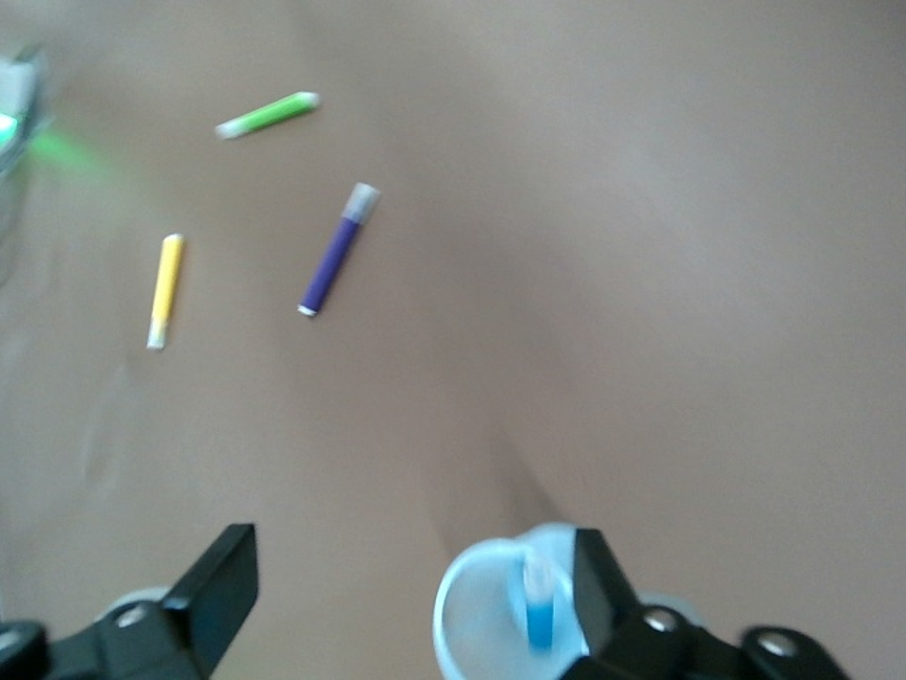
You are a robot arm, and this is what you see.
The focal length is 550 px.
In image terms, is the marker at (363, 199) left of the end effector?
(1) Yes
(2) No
(1) Yes

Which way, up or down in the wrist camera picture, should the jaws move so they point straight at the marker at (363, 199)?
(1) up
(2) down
(1) up

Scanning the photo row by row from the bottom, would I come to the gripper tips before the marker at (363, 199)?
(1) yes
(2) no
(1) yes

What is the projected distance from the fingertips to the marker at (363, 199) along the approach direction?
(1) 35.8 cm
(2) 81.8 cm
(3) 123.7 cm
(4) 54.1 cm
(1) 35.8 cm

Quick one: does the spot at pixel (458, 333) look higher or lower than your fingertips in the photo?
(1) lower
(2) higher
(2) higher

